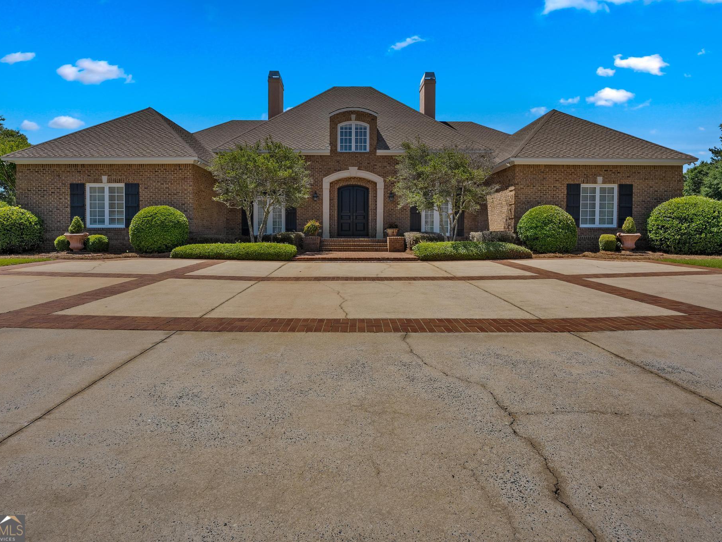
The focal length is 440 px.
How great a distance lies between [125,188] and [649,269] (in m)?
18.3

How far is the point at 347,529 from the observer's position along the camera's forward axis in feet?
5.89

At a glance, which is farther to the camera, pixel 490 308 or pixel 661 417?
pixel 490 308

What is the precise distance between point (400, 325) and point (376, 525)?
11.9ft

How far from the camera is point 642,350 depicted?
14.2 feet

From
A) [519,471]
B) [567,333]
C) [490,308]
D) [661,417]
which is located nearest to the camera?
[519,471]

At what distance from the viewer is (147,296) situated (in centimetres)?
720

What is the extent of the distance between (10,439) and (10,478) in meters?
0.50

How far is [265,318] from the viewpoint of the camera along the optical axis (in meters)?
5.74

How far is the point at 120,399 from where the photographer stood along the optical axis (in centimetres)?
305

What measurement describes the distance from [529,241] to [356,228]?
765 cm

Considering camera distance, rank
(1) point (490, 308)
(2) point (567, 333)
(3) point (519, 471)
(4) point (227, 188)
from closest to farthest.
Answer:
1. (3) point (519, 471)
2. (2) point (567, 333)
3. (1) point (490, 308)
4. (4) point (227, 188)

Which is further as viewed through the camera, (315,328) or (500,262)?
(500,262)

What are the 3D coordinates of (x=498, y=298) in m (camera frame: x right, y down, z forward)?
(2.27, 0.45, 7.28)

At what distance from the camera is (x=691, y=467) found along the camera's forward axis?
7.48 ft

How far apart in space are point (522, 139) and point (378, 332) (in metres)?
18.4

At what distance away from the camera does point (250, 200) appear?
16.2 metres

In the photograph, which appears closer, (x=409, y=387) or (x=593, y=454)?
(x=593, y=454)

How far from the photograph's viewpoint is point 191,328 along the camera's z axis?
16.7 feet

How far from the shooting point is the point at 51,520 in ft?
5.96

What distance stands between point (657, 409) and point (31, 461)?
3.78 meters

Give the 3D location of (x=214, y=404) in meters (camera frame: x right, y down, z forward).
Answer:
(-1.01, 0.92, 3.00)

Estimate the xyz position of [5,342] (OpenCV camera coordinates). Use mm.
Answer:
(-3632, 733, 4375)
